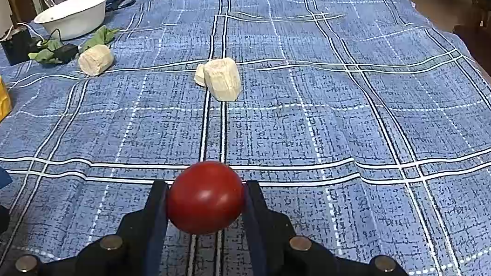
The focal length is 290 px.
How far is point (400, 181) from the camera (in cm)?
15.8
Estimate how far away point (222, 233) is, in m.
0.152
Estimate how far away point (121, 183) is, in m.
0.192
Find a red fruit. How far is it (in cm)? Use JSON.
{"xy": [206, 203], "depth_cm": 9.6}
